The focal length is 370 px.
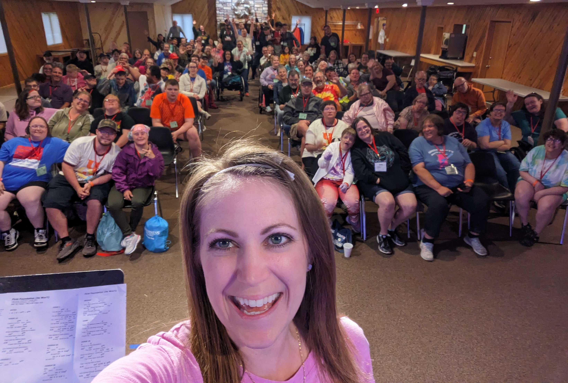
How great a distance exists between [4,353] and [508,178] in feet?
16.0

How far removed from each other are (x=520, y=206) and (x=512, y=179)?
59 centimetres

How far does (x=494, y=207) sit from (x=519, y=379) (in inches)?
112

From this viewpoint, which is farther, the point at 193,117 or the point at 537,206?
the point at 193,117

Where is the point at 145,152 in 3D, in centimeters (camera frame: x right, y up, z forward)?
(-135, 38, 367)

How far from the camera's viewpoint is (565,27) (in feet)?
25.2

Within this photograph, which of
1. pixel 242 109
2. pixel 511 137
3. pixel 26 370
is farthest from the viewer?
pixel 242 109

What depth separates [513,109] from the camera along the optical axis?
8.83 metres

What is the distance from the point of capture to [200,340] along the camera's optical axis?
32.5 inches

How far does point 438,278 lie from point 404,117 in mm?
2641

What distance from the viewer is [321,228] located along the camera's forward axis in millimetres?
847

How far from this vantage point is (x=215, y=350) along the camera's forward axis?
809mm

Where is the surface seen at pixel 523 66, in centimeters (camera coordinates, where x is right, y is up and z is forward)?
(575, 299, 898)

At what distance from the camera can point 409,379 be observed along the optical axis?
232 cm

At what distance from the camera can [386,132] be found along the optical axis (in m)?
4.07

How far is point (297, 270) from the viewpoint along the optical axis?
2.48 feet

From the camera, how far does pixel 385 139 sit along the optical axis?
3967 mm

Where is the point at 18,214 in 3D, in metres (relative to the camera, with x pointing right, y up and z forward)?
(-2.73, -0.23, 3.86)

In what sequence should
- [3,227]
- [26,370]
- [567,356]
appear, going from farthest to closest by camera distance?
[3,227] > [567,356] > [26,370]

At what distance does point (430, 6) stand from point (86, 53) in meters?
10.9

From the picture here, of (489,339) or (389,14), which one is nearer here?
(489,339)

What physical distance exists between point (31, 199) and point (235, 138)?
117 inches

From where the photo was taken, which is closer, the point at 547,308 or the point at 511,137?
the point at 547,308
